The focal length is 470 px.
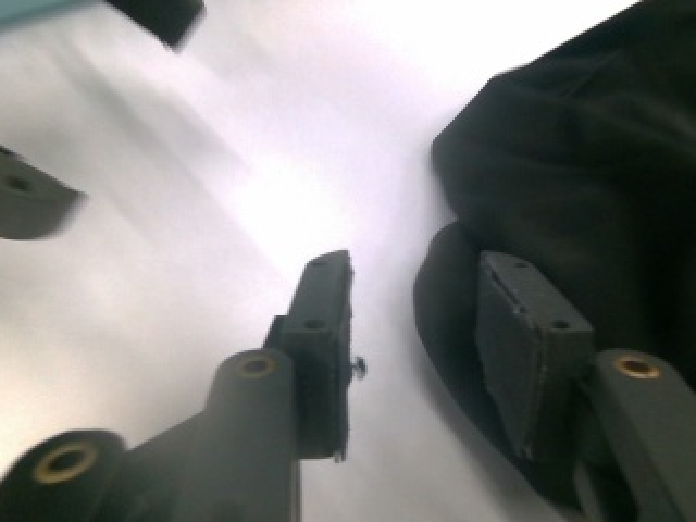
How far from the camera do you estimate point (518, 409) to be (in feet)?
0.25

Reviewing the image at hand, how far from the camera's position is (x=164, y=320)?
5.88 inches

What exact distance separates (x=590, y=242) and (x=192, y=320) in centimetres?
12.9

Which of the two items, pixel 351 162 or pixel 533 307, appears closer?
pixel 533 307

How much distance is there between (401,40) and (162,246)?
5.61 inches

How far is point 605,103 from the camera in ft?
0.60

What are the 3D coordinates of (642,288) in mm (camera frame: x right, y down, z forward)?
(90, 8, 139)

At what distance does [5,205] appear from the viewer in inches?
3.89

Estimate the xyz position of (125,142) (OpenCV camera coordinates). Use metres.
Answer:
(-0.087, -0.046, 0.188)

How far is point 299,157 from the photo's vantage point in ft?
0.60

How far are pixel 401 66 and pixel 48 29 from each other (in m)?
0.17

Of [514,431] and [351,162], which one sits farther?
[351,162]

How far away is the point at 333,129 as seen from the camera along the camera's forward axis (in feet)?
0.62

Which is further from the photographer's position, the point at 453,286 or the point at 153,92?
the point at 153,92

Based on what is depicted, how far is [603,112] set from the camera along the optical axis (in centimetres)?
17.8

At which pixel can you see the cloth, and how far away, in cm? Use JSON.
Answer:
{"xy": [677, 196], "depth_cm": 15.6}

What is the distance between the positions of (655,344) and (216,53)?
20.7 cm

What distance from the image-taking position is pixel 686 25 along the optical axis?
19.7 centimetres
